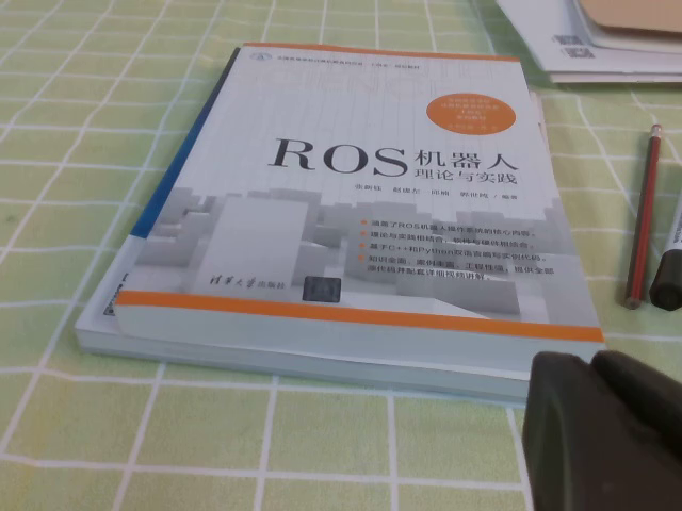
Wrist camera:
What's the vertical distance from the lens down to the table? It's 21.7 cm up.
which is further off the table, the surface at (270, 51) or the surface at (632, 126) The surface at (270, 51) is higher.
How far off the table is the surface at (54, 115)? It's 0.0 cm up.
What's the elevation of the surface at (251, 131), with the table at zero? It's 3.6 cm up.
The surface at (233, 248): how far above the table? It's 3.6 cm up.
